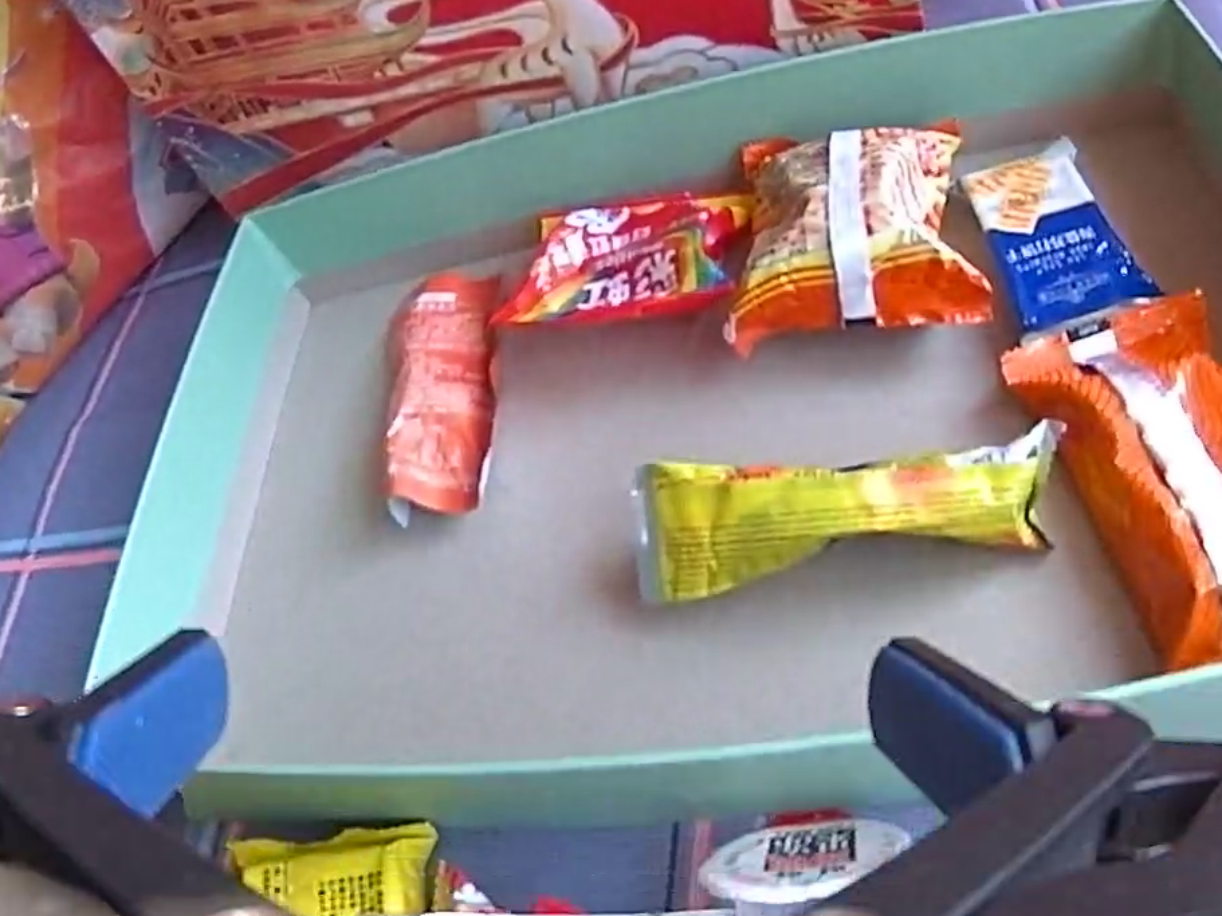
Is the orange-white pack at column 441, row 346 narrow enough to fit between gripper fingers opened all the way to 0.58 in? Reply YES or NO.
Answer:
NO
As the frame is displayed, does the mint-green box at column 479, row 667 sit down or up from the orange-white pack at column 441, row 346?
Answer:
down
